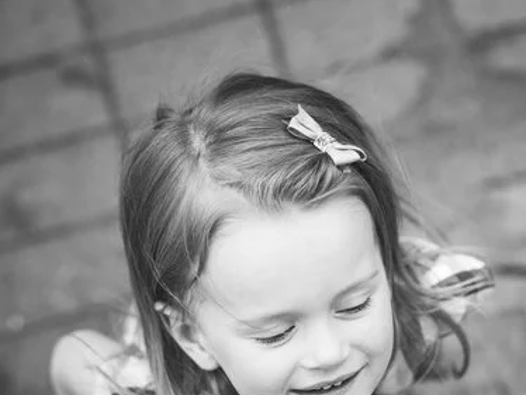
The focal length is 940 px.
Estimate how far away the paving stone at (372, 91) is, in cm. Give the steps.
Edge pixels: (324, 88), (423, 64)
Real span: about 23.4 cm
Span in pixels = sqrt((423 - 324)^2 + (88 - 64)^2) = 102 px
Depth = focal length * real span / span in pixels = 940 * 23.4 / 102 = 215.6 cm
